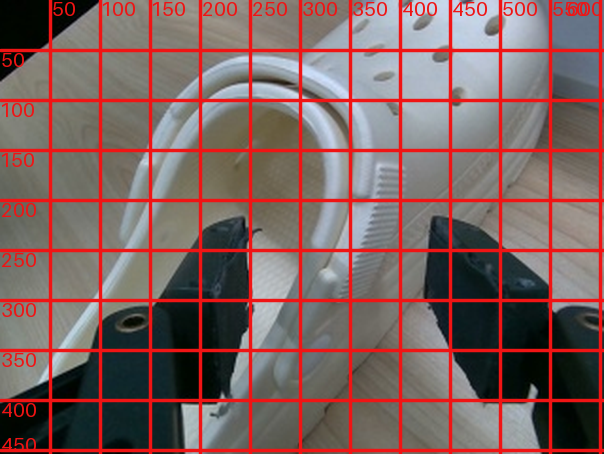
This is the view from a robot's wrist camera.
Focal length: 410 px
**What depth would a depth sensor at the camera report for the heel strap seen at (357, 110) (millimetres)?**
96

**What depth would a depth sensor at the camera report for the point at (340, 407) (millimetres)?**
160

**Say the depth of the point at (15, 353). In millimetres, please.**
220

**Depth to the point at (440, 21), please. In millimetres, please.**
149

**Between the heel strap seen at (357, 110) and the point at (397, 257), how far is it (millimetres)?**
55

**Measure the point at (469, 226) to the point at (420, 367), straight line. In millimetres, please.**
83

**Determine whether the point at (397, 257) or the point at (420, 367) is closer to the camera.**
point at (397, 257)

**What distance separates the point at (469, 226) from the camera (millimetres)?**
97

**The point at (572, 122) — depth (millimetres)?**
189

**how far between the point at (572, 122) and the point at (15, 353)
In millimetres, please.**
306

